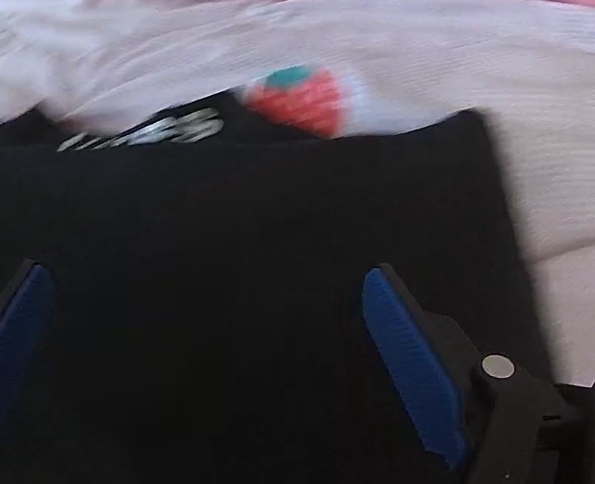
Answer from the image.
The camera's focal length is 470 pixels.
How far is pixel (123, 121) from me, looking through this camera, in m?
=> It's 0.264 metres away.
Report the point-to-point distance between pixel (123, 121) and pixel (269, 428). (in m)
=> About 0.202 metres, straight-line.
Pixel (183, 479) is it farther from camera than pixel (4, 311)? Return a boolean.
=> True
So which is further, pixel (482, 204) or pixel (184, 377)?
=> Pixel (482, 204), by depth.
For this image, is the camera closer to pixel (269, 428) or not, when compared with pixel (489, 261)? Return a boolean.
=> True
